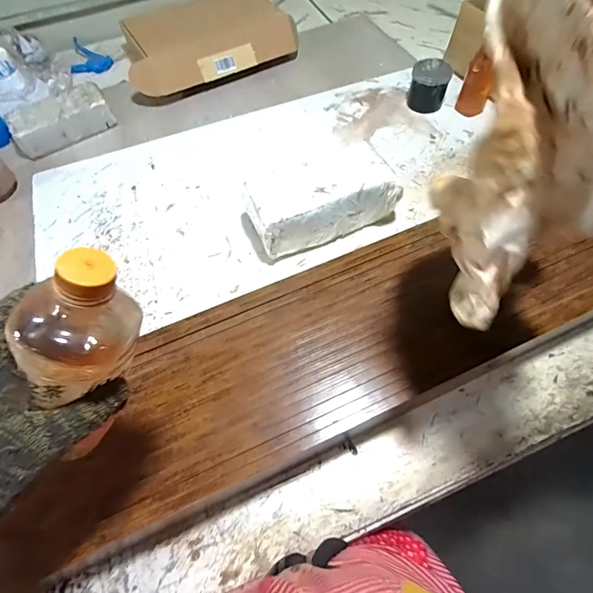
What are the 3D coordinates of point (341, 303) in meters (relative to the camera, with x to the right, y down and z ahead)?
(0.059, 0.009, 0.487)

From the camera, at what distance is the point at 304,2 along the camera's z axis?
1.127m

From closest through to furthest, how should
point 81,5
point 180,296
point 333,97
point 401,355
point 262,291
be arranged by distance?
point 401,355
point 262,291
point 180,296
point 333,97
point 81,5

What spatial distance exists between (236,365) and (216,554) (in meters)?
0.213

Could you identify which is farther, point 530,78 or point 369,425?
point 369,425

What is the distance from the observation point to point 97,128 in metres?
0.837

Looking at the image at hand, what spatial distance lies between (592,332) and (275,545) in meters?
0.523

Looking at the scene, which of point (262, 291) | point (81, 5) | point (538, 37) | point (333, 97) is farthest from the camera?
point (81, 5)

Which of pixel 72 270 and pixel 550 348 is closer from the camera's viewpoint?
pixel 72 270

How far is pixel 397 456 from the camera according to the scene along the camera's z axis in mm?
463

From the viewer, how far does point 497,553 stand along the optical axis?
3.629 feet

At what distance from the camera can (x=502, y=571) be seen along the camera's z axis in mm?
1087

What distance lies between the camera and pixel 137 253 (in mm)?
668

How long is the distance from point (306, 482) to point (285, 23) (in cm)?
101.5

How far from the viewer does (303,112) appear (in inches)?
33.92

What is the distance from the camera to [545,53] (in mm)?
195

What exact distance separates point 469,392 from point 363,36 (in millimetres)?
1018

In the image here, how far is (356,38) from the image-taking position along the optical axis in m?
1.043

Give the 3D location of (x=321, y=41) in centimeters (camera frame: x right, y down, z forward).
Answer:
(7.0, -71.7, 103.9)

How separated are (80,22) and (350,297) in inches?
45.19

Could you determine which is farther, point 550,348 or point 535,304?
point 550,348

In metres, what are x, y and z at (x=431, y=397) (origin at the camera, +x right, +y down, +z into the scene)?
(0.182, 0.136, 0.498)
